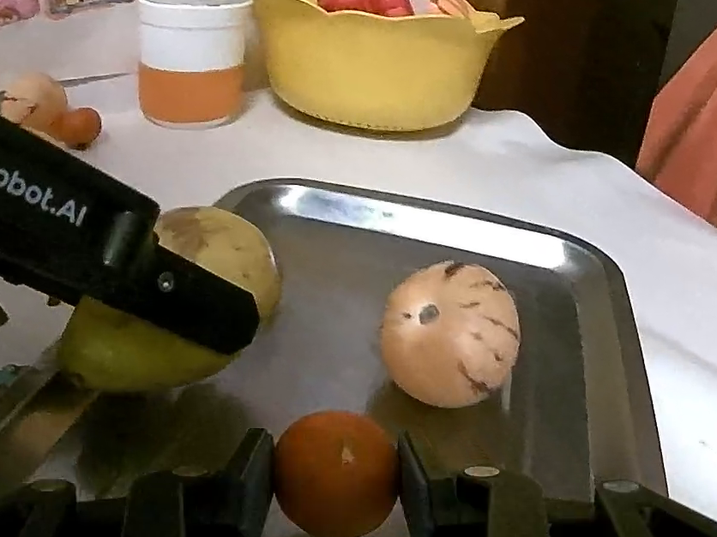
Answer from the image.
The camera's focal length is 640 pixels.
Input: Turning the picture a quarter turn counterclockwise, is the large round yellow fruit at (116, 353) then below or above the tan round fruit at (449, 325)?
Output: below
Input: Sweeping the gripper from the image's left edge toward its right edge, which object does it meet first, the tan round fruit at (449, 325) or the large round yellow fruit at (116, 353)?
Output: the large round yellow fruit
